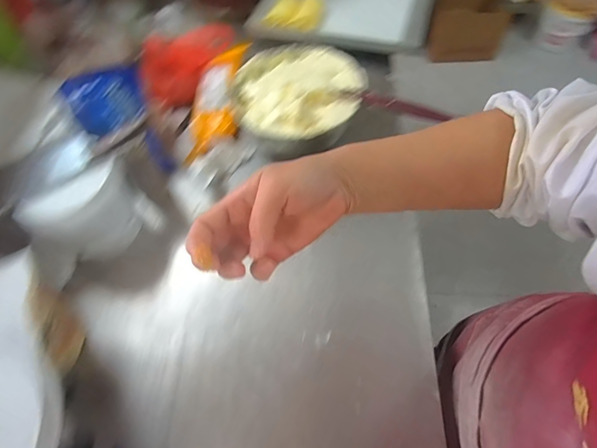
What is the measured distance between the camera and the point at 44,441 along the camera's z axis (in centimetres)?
36.6

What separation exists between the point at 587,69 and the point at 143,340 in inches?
88.24

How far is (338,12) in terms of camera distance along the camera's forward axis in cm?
108.5

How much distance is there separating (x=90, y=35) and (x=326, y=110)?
49.8cm

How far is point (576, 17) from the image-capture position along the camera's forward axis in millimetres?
1697

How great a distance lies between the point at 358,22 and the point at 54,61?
800 millimetres

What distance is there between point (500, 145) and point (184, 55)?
29.67 inches

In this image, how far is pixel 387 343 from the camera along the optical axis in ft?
1.897

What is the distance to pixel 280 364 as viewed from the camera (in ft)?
1.863

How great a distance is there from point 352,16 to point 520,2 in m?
1.277

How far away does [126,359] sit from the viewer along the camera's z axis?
0.590 meters

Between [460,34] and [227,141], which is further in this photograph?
[460,34]

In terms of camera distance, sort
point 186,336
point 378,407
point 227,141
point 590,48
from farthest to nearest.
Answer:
point 590,48
point 227,141
point 186,336
point 378,407

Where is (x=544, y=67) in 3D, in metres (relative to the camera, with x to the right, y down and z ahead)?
(1.209, -0.769, 1.833)

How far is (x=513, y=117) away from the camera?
0.316 metres

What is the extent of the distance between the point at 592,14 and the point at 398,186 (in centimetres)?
201.1

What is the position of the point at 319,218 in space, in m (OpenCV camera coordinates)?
(0.017, -0.005, 0.303)

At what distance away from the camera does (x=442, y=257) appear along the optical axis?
1311 millimetres

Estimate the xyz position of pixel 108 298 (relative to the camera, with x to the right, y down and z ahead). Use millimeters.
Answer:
(-328, 128, 642)

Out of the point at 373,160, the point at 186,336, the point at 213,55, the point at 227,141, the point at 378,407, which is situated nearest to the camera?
the point at 373,160

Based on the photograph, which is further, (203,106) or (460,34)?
(460,34)

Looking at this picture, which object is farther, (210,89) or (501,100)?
(210,89)

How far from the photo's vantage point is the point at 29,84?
2.258ft
